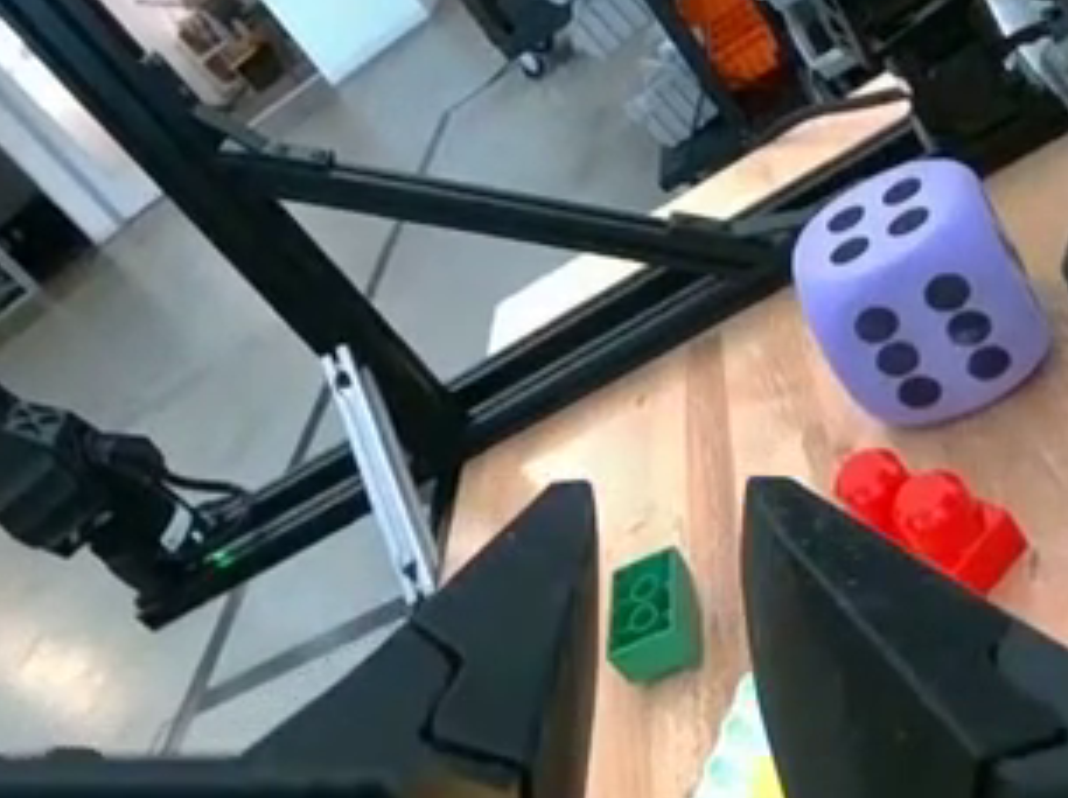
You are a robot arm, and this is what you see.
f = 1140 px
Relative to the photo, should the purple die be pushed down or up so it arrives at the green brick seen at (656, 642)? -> Down.
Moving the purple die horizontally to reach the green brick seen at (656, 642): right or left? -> Left.
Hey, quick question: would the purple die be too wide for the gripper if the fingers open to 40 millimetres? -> Yes.
